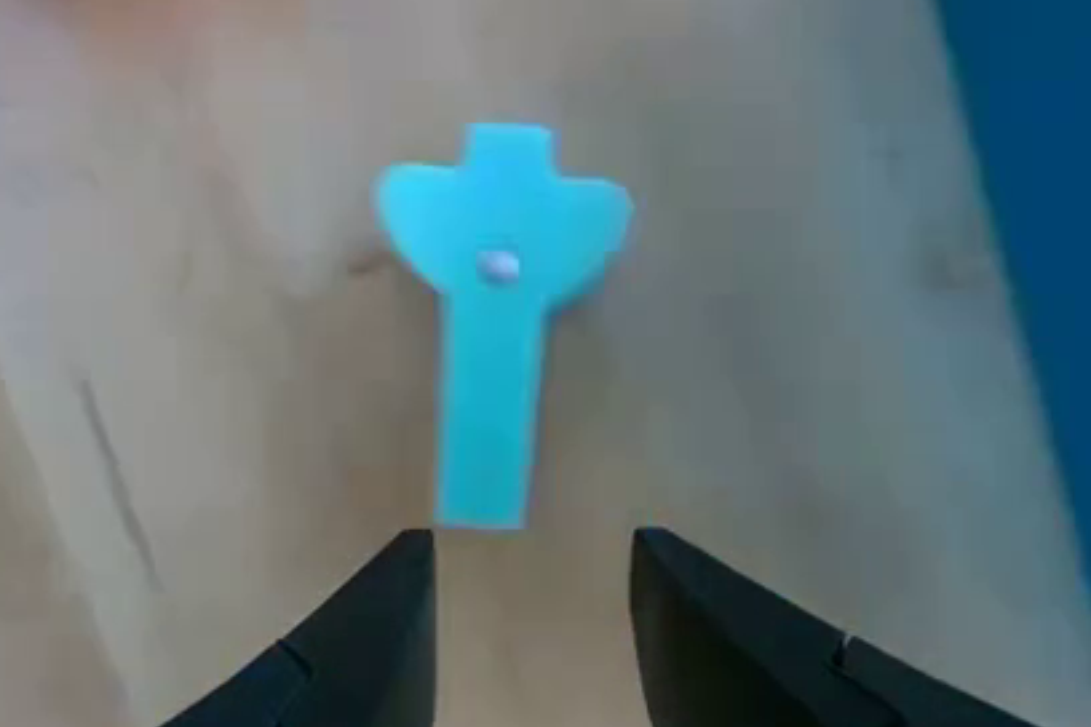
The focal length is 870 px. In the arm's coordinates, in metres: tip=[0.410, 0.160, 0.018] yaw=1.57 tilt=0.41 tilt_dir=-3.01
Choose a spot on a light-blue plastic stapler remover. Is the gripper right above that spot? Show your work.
Light-blue plastic stapler remover: pixel (504, 228)
Where the gripper would land: (551, 555)
Error right in the picture: about -0.007 m
Error up in the picture: about 0.046 m
Picture right, in the arm's axes = (cos(yaw), sin(yaw)) = (cos(1.57), sin(1.57)) = (0.001, 1.000)
Picture up, in the arm's axes = (-sin(yaw), cos(yaw)) = (-1.000, 0.001)
Move = error right * picture right + error up * picture up = -0.007 * (0.001, 1.000) + 0.046 * (-1.000, 0.001) = (-0.046, -0.007) m
Target = tip + move = (0.410, 0.160) + (-0.046, -0.007) = (0.364, 0.153) m
Length of the move = sqrt((-0.046)^2 + (-0.007)^2) = 0.047 m
Lined up (within 0.02 m)? 0.047 >= 0.02, so no
